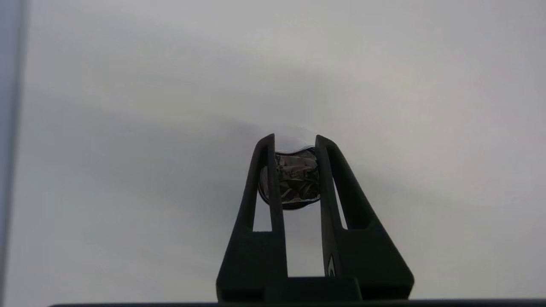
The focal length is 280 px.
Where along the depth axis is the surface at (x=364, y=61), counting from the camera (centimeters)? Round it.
15 centimeters
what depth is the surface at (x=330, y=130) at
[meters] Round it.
0.16 meters
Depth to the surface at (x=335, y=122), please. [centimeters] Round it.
15 centimeters
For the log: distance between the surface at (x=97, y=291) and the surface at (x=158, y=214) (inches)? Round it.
3 inches
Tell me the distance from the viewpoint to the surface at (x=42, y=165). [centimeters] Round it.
17 centimeters
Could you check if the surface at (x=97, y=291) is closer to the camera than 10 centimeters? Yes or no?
no
